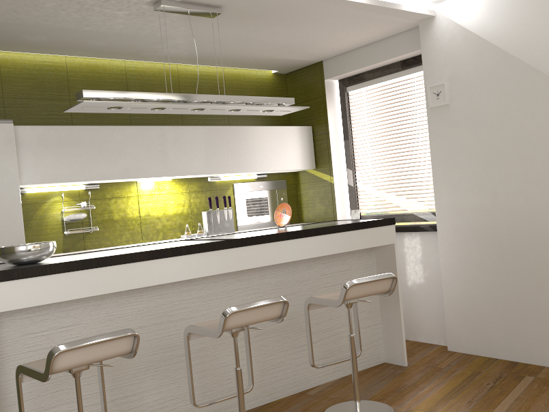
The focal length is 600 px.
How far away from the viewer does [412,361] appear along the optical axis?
470 cm

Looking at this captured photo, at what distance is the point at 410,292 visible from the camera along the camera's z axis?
5.33 metres

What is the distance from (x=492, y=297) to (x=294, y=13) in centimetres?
257

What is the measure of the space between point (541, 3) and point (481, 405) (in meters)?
2.66

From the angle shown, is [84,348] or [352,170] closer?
[84,348]

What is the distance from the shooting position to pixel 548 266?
423 cm

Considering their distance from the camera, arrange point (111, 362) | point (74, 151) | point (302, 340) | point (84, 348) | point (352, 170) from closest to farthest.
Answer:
point (84, 348)
point (111, 362)
point (302, 340)
point (74, 151)
point (352, 170)

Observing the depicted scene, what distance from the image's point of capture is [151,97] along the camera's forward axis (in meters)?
3.70

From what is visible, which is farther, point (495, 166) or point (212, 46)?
point (212, 46)

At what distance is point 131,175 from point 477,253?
279 cm

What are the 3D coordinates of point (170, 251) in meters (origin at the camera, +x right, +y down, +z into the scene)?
(-0.59, 0.26, 3.41)

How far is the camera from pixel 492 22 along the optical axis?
14.5 feet

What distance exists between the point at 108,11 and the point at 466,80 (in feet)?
8.66

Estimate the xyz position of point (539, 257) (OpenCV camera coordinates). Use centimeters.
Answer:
(186, 36, 428)

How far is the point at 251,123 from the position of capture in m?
6.08

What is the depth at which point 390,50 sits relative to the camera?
17.4 feet

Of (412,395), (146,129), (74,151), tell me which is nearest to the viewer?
(412,395)

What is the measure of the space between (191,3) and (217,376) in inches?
94.3

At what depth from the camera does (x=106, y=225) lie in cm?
508

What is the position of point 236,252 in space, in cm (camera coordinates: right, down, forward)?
(-23, 28, 369)

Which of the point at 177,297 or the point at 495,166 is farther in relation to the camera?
the point at 495,166

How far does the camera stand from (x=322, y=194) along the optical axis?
6.11m

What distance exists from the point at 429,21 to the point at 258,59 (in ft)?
5.19
